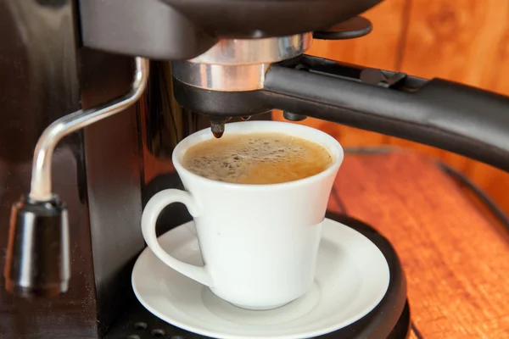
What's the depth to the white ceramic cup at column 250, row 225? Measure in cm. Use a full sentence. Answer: From the viewpoint of this photo, the white ceramic cup at column 250, row 225 is 43.0 centimetres away.
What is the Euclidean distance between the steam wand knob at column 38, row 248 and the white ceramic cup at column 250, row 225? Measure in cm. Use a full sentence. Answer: The estimated distance from the white ceramic cup at column 250, row 225 to the steam wand knob at column 38, row 248 is 10.5 centimetres.
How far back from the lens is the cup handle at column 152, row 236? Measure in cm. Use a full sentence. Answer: The range from the camera to the cup handle at column 152, row 236 is 44.4 centimetres.
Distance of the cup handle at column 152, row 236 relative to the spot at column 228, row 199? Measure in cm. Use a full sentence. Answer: The estimated distance from the cup handle at column 152, row 236 to the spot at column 228, row 199 is 4.7 centimetres.
